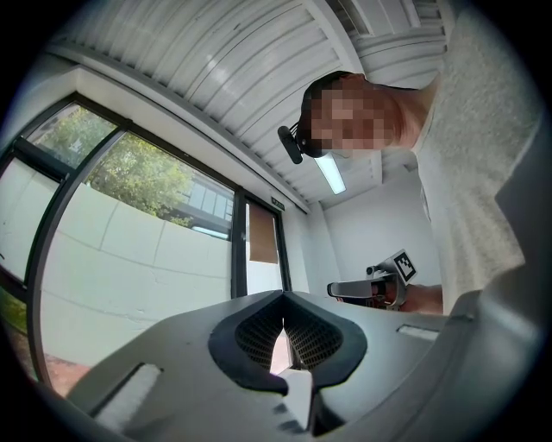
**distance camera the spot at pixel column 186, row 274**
87.3cm.

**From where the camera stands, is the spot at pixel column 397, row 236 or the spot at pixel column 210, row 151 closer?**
The spot at pixel column 210, row 151.

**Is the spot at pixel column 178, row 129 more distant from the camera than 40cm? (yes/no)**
Yes.

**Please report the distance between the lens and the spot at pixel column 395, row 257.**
20.4cm.

